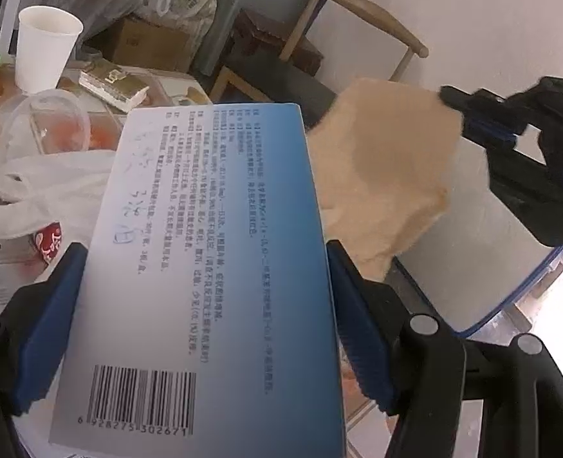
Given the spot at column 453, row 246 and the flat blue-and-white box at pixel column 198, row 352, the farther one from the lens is the spot at column 453, row 246.
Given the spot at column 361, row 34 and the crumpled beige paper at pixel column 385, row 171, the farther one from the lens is the spot at column 361, row 34.
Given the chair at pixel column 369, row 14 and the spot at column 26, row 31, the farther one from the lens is the chair at pixel column 369, row 14.
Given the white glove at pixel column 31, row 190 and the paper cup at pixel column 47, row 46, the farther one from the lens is the paper cup.
